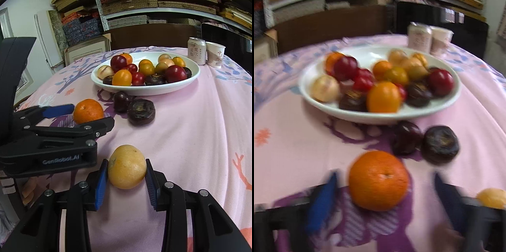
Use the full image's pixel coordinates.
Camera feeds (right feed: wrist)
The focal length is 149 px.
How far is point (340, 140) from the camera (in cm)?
16.3
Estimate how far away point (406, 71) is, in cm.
22.0
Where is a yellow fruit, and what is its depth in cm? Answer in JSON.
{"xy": [495, 198], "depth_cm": 8.6}
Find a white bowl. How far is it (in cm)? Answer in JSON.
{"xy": [448, 102], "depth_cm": 15.7}
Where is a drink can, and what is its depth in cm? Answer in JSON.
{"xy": [419, 37], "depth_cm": 31.9}
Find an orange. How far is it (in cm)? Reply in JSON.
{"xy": [379, 180], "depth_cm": 9.8}
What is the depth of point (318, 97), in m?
0.173
